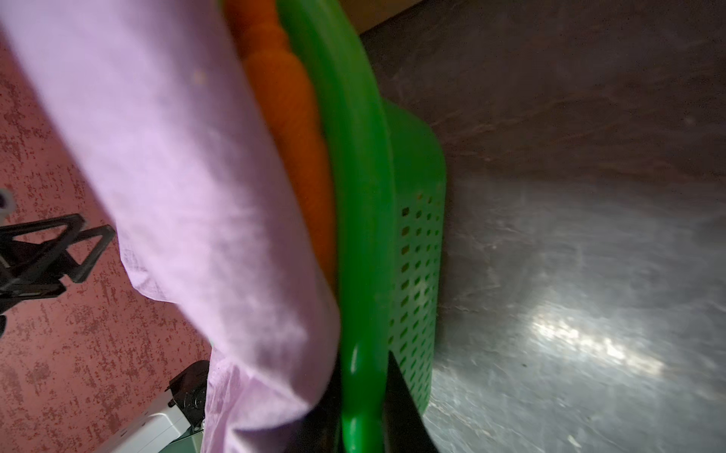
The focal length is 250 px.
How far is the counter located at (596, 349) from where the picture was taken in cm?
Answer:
13.0 centimetres.
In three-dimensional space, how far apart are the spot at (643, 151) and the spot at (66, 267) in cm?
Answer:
55.3 centimetres.
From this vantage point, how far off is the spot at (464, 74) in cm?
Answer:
15.0 centimetres.
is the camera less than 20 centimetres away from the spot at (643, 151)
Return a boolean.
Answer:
True
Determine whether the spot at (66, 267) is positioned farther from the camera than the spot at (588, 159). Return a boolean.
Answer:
True
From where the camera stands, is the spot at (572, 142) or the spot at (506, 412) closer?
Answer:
The spot at (572, 142).
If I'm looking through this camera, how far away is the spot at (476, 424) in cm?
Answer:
19.3 centimetres.
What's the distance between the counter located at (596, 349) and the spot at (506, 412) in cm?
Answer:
7.7 centimetres.
